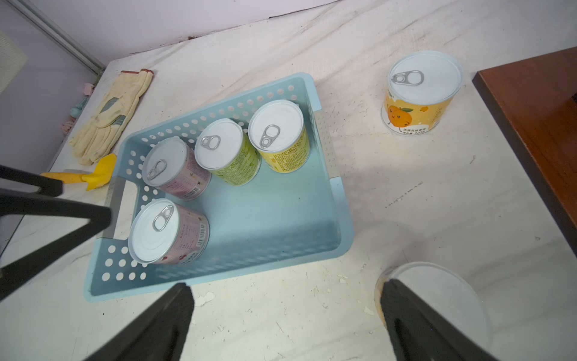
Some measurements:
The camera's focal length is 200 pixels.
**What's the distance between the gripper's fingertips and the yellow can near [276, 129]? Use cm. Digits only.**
19.8

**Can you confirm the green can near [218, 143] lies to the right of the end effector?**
No

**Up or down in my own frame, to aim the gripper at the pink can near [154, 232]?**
down

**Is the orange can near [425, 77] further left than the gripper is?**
No

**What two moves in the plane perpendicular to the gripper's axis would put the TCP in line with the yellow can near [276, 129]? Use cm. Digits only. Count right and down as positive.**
-1.3, -2.1

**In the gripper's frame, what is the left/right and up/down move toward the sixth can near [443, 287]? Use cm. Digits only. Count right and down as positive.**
11.5, 4.7

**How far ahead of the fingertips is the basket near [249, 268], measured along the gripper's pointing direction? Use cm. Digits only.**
6.4

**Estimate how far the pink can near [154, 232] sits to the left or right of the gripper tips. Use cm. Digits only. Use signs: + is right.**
-16.6

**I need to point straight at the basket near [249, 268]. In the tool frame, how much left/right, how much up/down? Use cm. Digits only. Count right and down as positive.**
-3.2, 6.1

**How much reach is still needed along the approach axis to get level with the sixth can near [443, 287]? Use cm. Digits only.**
3.7

